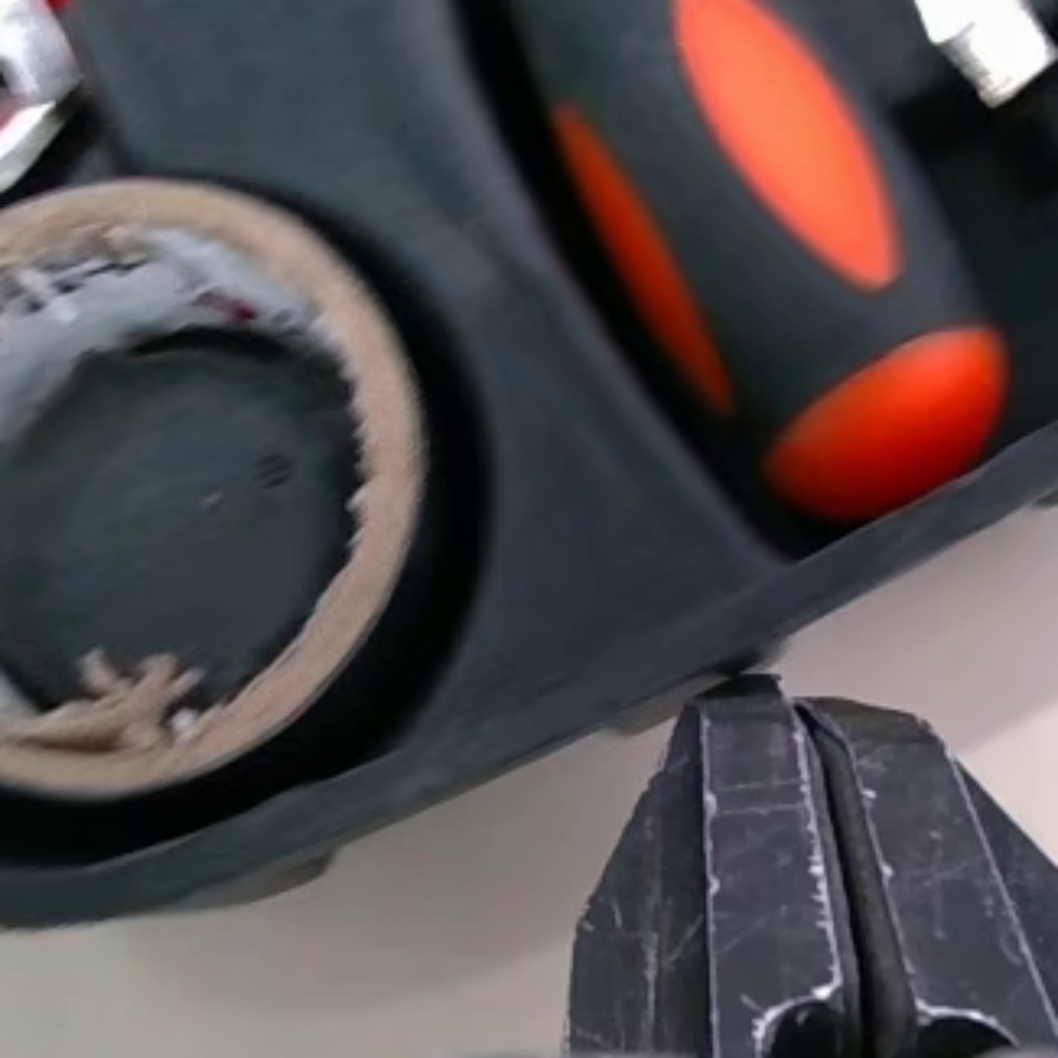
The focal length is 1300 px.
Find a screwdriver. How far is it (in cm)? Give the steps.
Pixel: (773, 232)
Endpoints: (610, 254), (873, 111)
Span in pixels = sqrt((873 - 610)^2 + (254 - 111)^2) = 299 px
True span: about 2.6 cm
Distance from the camera = focal length * true span / span in pixels = 1300 * 2.6 / 299 = 11.3 cm
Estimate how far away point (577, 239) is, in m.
0.119
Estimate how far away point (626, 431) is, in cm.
11.4
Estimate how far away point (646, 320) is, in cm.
11.7
